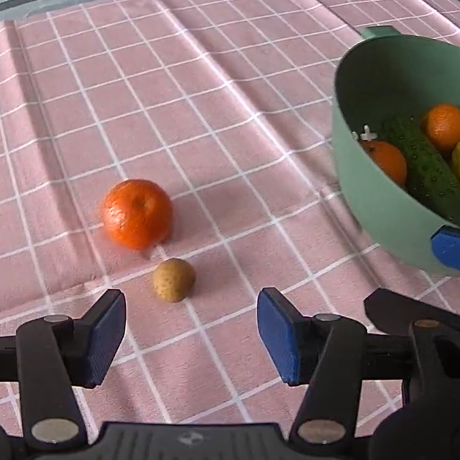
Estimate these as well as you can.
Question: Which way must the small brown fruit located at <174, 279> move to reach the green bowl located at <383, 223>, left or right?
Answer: Right

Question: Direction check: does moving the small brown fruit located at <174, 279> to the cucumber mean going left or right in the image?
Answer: Right

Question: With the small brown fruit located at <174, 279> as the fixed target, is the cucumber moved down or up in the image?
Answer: Down

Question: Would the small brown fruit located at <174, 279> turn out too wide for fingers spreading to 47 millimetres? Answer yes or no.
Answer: No

